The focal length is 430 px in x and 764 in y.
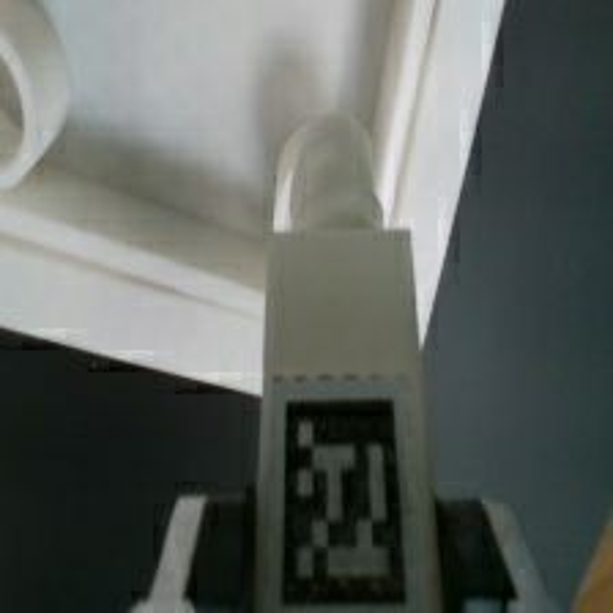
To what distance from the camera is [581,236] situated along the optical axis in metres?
0.20

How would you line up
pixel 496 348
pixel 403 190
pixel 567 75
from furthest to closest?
pixel 496 348 > pixel 567 75 > pixel 403 190

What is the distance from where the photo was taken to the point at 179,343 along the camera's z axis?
6.68 inches

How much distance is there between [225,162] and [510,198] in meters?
0.12

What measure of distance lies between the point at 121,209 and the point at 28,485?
0.366 ft

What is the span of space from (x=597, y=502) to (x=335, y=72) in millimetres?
205

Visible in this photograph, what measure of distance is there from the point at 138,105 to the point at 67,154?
0.03 metres

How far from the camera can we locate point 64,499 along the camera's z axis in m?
0.22

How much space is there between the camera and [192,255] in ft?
0.54

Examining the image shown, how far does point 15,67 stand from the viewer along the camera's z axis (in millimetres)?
141

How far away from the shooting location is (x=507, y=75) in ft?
0.58

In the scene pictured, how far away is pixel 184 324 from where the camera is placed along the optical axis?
168 millimetres

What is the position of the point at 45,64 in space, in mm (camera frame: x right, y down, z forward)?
(-94, -47, 152)

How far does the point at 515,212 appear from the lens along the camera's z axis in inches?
7.63

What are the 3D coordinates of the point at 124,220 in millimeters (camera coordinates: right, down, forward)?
(-71, -18, 166)

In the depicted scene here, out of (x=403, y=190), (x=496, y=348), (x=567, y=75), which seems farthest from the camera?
(x=496, y=348)

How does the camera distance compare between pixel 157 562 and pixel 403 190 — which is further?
pixel 157 562

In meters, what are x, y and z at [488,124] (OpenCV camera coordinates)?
(0.075, -0.042, 0.182)

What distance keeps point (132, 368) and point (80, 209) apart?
5.6 cm

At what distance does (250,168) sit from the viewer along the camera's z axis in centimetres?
17.9

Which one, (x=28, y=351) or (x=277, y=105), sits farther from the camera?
(x=28, y=351)

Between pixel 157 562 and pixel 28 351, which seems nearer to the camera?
pixel 28 351

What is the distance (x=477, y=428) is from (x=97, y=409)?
0.19 metres
